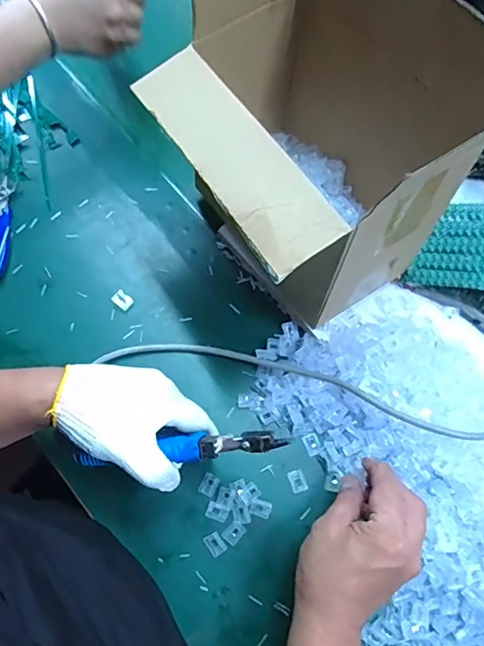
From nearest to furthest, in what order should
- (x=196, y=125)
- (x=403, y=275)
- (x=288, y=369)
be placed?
(x=196, y=125), (x=288, y=369), (x=403, y=275)

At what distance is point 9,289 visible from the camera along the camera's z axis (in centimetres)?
52.6

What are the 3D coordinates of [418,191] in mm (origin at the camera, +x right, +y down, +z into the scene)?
(129, -94, 403)

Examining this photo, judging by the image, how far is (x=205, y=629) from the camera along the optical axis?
0.41m

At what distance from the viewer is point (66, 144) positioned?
24.27 inches

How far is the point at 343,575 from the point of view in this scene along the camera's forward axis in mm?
354

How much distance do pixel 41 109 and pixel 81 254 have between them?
0.20m

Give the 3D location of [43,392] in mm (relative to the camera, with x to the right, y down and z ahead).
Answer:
(-160, 56, 372)

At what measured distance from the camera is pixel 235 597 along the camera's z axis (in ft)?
1.40

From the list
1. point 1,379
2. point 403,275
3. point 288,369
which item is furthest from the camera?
point 403,275

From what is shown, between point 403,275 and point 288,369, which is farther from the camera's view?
point 403,275

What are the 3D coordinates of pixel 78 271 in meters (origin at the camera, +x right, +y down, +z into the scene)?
(-0.186, -0.056, 0.547)

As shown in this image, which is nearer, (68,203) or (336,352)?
(336,352)

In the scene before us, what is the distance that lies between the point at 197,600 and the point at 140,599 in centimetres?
6.4

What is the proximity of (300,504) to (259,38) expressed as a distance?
0.44 m

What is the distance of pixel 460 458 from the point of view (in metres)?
0.45

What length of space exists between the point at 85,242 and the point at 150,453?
11.55 inches

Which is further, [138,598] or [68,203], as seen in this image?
[68,203]

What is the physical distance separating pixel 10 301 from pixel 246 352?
26.5 centimetres

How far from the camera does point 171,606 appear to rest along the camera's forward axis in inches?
16.39

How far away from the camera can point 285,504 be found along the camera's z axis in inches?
18.33

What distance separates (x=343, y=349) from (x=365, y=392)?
54 mm

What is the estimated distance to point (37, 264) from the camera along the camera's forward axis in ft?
1.79
